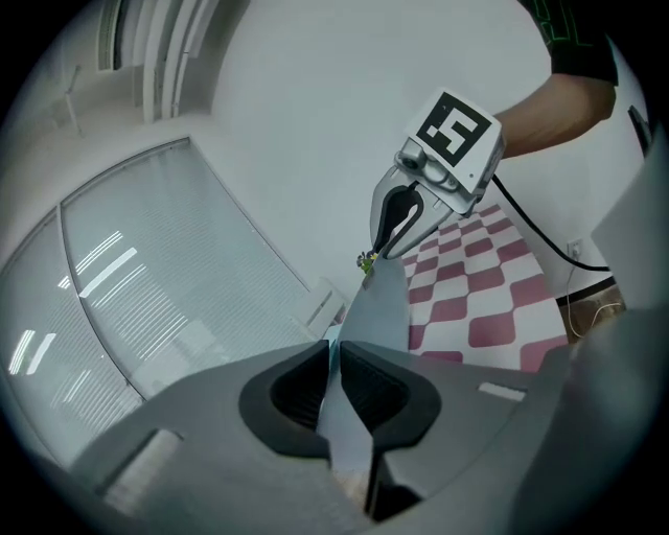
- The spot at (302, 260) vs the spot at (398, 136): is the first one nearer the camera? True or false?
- false
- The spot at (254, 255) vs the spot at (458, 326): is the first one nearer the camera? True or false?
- false
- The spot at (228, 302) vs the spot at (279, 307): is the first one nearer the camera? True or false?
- true
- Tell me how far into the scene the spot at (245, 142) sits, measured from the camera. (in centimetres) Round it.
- around 76 centimeters
